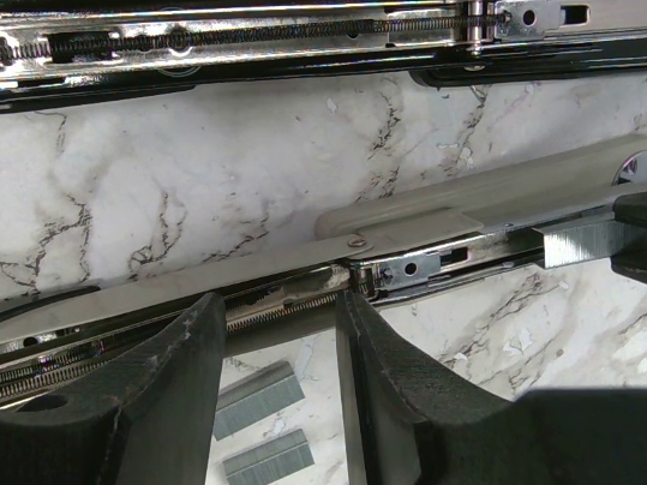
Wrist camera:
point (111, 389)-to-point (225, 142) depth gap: 82 mm
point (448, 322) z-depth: 213 mm
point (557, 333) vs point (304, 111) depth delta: 72 mm
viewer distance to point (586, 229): 165 mm
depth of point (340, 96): 166 mm
